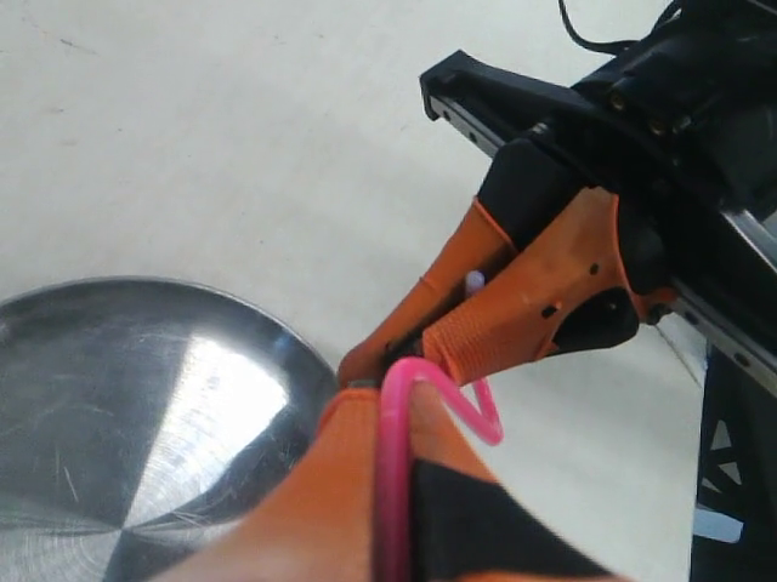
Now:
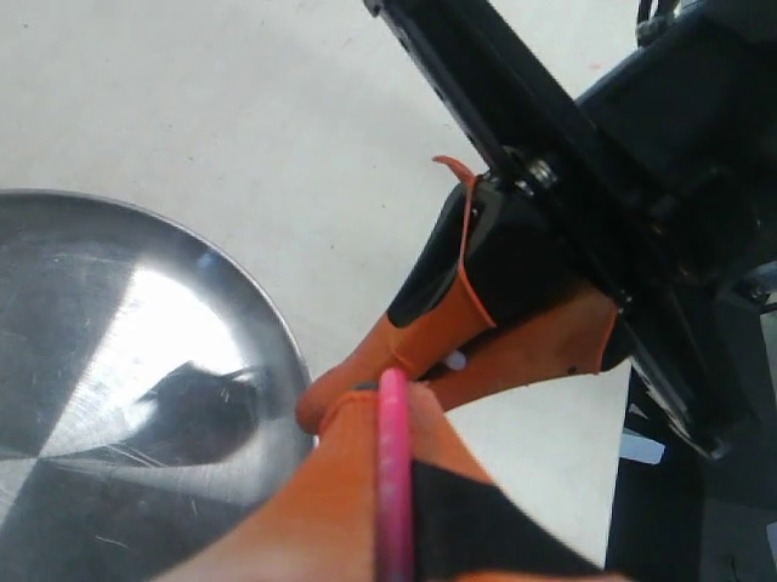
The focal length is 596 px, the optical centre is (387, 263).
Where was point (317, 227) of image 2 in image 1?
[377, 302]
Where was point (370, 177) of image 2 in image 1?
[427, 253]
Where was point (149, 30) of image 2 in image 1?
[225, 128]
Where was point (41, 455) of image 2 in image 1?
[125, 527]
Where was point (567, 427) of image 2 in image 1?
[635, 504]
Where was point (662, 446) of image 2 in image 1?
[740, 523]
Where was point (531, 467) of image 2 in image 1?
[598, 546]
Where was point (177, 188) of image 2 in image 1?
[249, 269]
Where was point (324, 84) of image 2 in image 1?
[382, 167]
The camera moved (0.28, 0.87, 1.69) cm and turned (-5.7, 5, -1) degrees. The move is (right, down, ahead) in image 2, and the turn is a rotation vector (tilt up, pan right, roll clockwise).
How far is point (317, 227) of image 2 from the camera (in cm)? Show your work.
Same point in image 1: (377, 302)
Lens distortion: small
With the camera's turn undone = (377, 302) rotated by (5.7, -5, 1) degrees = (325, 242)
Disparity in y = 242 - 227 = 15 px
Pixels from centre = 242 - 263 = -21 px
Depth = (focal length * move down - pixels from centre * move ahead) / disparity = (596 * 0.87 - (-21) * 1.69) / 15 = (518.52 - (-35.49)) / 15 = 554.01 / 15 = 36.9 cm
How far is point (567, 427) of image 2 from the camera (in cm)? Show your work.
Same point in image 1: (635, 504)
Lens distortion: small
With the camera's turn undone = (635, 504) rotated by (5.7, -5, 1) degrees = (565, 435)
Disparity in y = 435 - 427 = 8 px, too small to triangulate
Depth by eye ~ 39.4 cm
